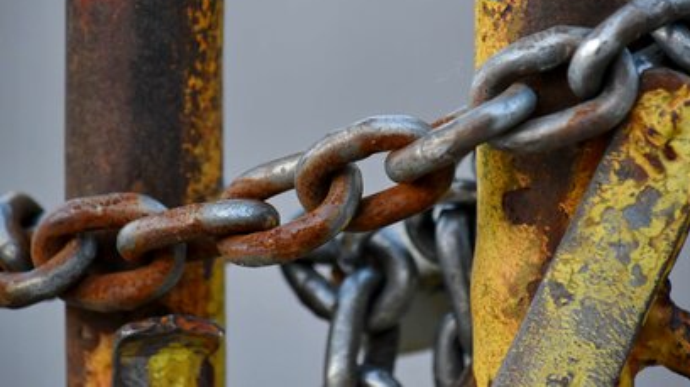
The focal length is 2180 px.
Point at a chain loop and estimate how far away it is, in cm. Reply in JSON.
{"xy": [195, 225], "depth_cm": 62.5}
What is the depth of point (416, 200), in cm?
59.6
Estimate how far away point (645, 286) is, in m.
0.58
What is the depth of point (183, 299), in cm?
70.5
